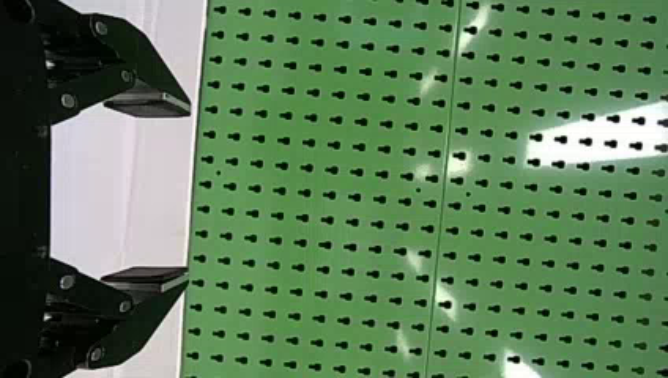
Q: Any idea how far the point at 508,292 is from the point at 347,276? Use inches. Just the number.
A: 12.6
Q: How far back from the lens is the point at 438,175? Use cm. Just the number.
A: 66.7
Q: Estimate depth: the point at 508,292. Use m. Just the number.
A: 0.672
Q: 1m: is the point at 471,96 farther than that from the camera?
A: No
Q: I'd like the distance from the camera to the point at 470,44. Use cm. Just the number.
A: 66.2
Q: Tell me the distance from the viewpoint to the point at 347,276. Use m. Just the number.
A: 0.674
